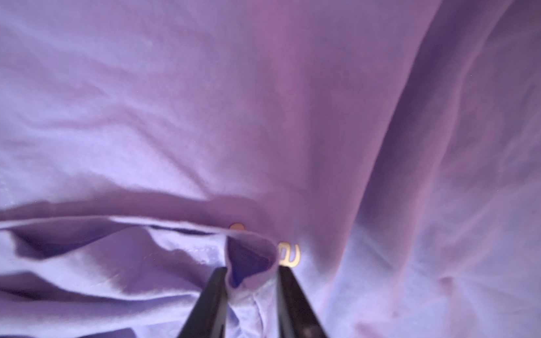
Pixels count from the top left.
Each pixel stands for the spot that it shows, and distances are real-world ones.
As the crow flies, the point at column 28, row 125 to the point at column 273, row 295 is 12cm.
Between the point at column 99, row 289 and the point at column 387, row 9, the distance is 15cm.
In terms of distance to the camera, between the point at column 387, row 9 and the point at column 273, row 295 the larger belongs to the point at column 273, row 295.
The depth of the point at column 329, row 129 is 8cm.
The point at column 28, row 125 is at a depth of 8cm.
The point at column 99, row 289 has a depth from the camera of 9cm.
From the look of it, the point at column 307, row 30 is 7cm from the camera.
